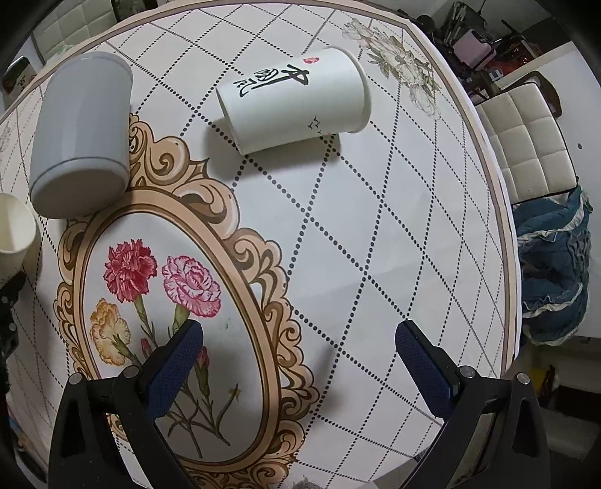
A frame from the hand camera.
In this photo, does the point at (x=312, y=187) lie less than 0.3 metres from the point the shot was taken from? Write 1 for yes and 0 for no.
1
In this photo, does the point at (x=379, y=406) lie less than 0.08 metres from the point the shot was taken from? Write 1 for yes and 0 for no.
0
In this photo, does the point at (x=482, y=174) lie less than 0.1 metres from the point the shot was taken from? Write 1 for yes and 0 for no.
0
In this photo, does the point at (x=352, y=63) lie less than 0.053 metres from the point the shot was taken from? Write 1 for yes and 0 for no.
0
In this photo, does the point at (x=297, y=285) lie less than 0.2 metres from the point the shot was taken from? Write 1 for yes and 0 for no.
1
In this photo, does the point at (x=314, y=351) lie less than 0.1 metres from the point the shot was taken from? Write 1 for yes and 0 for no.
0
